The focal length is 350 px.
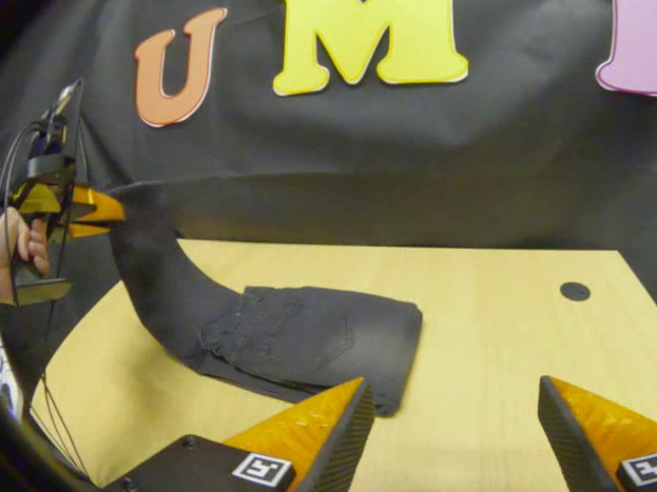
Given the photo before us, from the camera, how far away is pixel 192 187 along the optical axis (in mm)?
833

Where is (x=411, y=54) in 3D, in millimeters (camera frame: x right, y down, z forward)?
(108, -368, 476)

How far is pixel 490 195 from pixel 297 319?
411 millimetres

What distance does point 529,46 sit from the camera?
382 millimetres

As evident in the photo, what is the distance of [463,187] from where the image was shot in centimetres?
56.3

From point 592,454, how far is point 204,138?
0.865m

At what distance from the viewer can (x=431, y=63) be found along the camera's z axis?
470 millimetres

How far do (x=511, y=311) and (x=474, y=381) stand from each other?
161 mm

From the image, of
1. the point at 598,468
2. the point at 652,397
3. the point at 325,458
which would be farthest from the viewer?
the point at 652,397

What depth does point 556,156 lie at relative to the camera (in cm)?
45.9

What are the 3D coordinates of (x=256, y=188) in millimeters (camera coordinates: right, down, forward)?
(-168, -142, 746)

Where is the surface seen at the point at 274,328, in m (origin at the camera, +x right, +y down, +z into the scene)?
(-0.083, 0.129, 0.471)

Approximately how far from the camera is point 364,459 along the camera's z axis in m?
0.311

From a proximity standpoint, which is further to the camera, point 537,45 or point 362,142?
point 362,142

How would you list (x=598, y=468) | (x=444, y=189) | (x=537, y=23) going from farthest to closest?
(x=444, y=189) > (x=537, y=23) > (x=598, y=468)

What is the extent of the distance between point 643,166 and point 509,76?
1.017 feet

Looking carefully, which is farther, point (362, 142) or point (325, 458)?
point (362, 142)

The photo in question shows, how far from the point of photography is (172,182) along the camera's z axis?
0.859 m

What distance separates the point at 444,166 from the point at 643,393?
52.1cm

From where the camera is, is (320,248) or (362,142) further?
(320,248)

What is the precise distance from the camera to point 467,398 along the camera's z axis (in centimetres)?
34.8

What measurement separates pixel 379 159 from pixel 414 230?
17.6cm

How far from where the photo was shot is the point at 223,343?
1.508ft
